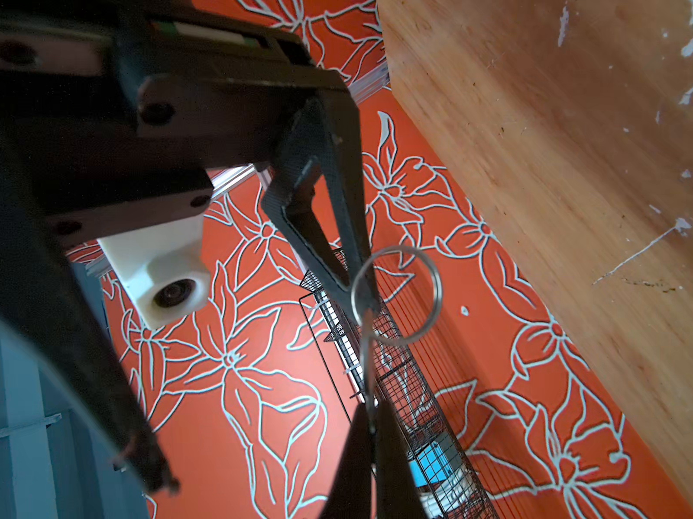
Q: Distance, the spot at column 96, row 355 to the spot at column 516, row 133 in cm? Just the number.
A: 41.6
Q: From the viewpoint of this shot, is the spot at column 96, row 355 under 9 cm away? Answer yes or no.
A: Yes.
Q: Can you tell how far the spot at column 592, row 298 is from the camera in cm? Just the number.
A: 37.3
